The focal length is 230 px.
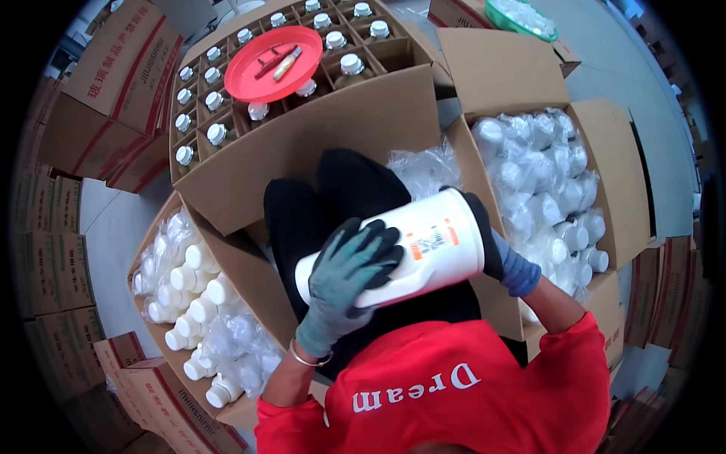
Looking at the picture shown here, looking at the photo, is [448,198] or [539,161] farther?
[539,161]

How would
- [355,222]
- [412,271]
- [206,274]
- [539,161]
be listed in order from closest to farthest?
[412,271] → [355,222] → [539,161] → [206,274]

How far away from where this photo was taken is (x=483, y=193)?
1.805 ft

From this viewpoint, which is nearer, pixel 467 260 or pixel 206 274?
pixel 467 260

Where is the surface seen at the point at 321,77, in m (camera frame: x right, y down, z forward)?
(-0.095, -0.327, 0.431)

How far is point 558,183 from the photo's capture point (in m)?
0.521

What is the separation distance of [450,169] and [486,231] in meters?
0.370

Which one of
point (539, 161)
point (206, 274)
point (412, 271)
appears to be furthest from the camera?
point (206, 274)

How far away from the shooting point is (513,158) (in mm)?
545

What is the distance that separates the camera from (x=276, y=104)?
0.450 meters

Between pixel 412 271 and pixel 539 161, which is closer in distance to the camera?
pixel 412 271

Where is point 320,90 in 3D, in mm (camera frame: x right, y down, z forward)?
(-96, -298, 444)

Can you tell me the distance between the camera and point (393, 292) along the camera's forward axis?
23.5cm

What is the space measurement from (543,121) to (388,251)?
0.727 metres

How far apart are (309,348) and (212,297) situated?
482 millimetres

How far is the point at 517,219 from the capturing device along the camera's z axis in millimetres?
522

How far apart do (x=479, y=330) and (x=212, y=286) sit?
0.683m

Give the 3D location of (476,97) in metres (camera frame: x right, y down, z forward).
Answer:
(0.346, -0.397, 0.576)

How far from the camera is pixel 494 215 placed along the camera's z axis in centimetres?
52.9

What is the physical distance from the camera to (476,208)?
25.5 cm

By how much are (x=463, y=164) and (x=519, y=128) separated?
0.232 meters

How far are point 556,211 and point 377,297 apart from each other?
2.066ft

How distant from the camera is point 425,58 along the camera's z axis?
0.428 metres
